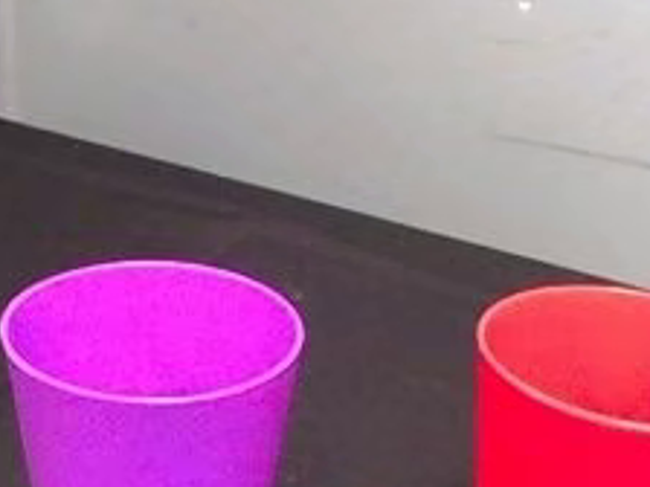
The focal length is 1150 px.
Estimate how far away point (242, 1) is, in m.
0.841
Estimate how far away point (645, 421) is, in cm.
27.1
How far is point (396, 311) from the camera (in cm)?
43.3
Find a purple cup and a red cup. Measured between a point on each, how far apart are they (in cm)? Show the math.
Purple cup: pixel (149, 366), depth ≈ 27.6 cm
Red cup: pixel (639, 389), depth ≈ 27.0 cm
Difference across the image ≈ 11.7 cm
Depth difference = 27.6 - 27.0 = 0.6 cm
Distance = sqrt(difference across the image^2 + depth difference^2) = sqrt(11.7^2 + 0.6^2) = 11.7 cm
